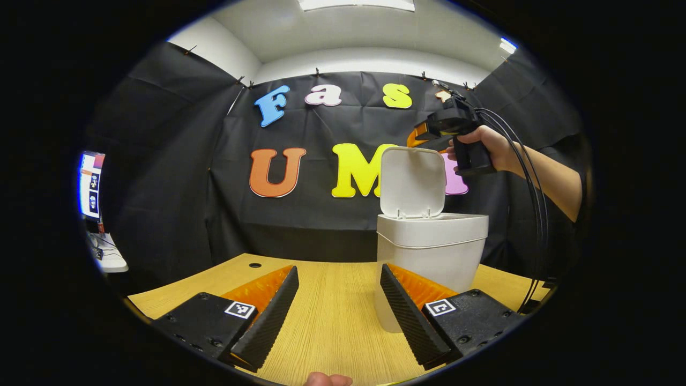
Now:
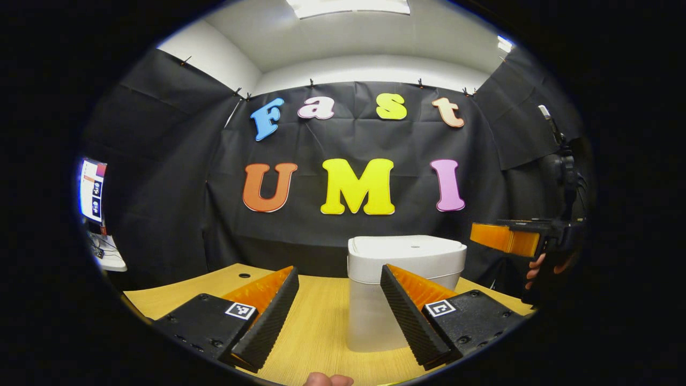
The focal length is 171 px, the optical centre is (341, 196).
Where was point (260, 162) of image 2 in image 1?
[266, 148]
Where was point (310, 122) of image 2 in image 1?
[317, 108]
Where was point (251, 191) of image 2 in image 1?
[258, 177]
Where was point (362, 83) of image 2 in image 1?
[367, 73]
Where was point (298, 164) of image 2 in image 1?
[307, 149]
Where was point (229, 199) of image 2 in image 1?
[234, 185]
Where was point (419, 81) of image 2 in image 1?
[422, 74]
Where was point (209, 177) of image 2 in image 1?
[213, 165]
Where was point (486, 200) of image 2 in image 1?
[487, 184]
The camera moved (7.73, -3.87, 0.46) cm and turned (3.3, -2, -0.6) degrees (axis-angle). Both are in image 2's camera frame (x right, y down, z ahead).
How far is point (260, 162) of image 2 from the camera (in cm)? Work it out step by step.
Match in image 1: (266, 148)
Lens distortion: too large to triangulate
Depth ≈ 83.8 cm
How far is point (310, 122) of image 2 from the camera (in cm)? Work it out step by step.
Match in image 1: (317, 108)
Lens distortion: too large to triangulate
Depth ≈ 86.6 cm
